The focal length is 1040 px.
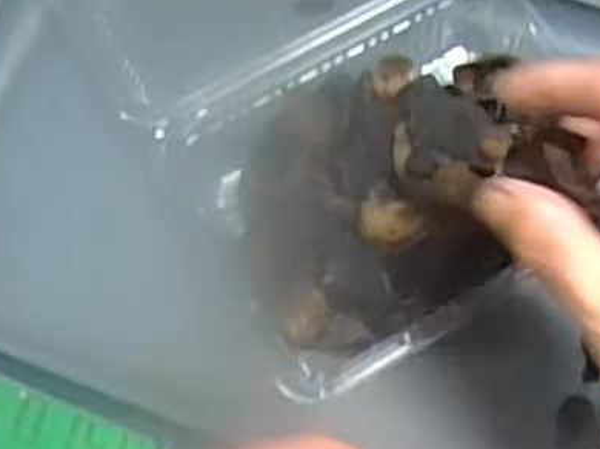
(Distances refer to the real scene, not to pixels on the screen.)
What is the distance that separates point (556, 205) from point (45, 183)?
0.260m

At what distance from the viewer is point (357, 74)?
1.401ft

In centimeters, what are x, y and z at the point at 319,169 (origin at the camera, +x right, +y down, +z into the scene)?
(0.8, -2.2, 41.6)

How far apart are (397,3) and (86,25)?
14.2cm

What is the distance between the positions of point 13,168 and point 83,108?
4.1 centimetres

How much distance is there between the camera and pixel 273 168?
418mm

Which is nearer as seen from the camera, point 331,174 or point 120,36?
point 331,174

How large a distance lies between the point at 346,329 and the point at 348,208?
0.159 feet

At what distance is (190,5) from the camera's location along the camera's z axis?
0.482 m

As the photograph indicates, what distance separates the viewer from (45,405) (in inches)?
18.36

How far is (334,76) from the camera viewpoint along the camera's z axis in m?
0.426

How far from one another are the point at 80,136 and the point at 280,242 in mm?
118

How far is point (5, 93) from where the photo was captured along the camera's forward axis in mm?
476

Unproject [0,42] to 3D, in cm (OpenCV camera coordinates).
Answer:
(-13.5, -8.3, 47.8)

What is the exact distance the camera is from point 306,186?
415mm

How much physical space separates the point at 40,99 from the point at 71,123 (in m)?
0.018

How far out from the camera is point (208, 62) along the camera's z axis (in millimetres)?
474

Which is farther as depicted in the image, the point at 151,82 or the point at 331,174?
the point at 151,82

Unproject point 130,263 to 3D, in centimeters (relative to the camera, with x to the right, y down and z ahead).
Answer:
(-7.4, 1.7, 45.8)

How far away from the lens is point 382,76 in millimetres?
438
